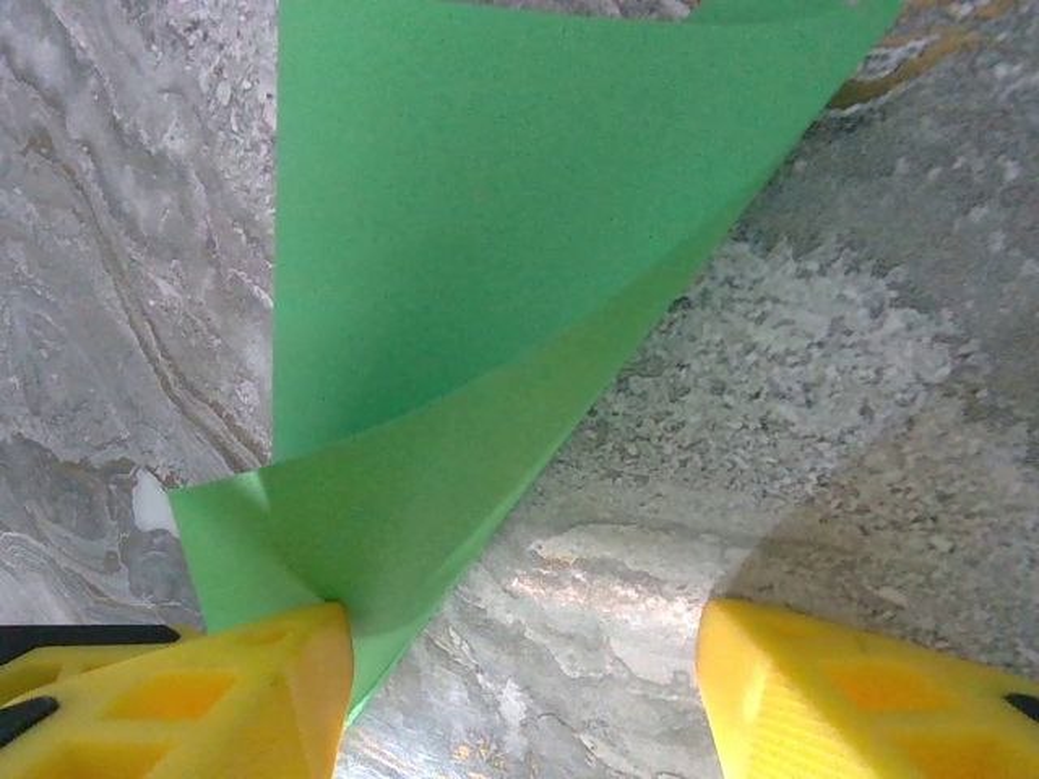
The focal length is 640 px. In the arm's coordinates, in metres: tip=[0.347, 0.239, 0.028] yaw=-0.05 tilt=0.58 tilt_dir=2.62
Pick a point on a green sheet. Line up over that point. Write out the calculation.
Green sheet: pixel (510, 182)
Spot straight below the gripper: (567, 591)
Gap right in the image: about -0.005 m
Gap up in the image: about 0.065 m
Image right, in the arm's axes = (cos(yaw), sin(yaw)) = (cos(-0.05), sin(-0.05)) = (0.999, -0.050)
Image up, in the arm's axes = (-sin(yaw), cos(yaw)) = (0.050, 0.999)
Move = gap right * image right + gap up * image up = -0.005 * (0.999, -0.050) + 0.065 * (0.050, 0.999) = (-0.002, 0.065) m
Target = tip + move = (0.347, 0.239) + (-0.002, 0.065) = (0.345, 0.304) m
Length of the move = sqrt((-0.002)^2 + 0.065^2) = 0.065 m
Already lined up (within 0.02 m)? 0.065 >= 0.02, so no
